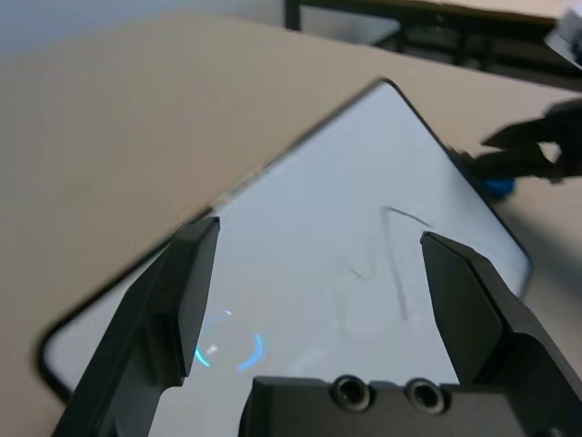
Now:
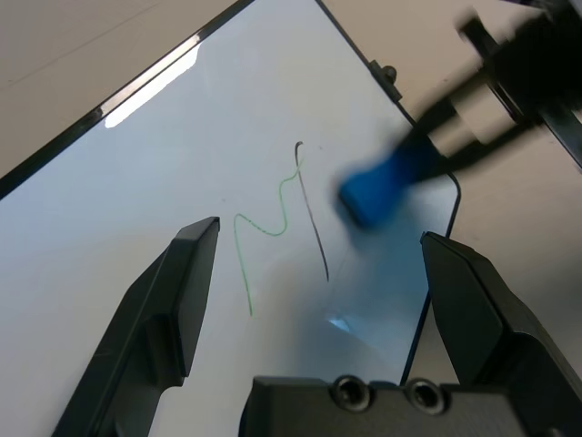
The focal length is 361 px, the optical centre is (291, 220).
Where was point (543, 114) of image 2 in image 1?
out of view
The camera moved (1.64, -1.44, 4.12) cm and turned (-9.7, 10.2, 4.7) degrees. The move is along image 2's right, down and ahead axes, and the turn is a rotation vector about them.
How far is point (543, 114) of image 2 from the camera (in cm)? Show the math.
Match in image 1: out of view, so can't triangulate
Depth by eye: about 16.5 cm
